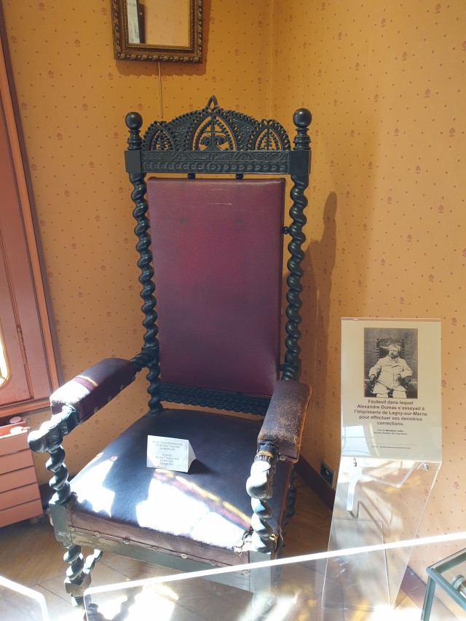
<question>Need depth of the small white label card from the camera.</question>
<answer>1.64 m.</answer>
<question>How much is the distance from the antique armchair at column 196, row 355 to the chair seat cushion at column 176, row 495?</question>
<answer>0.44 m.</answer>
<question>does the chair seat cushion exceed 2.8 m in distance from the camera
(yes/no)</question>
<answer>No.</answer>
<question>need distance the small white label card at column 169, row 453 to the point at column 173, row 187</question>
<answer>0.73 m.</answer>
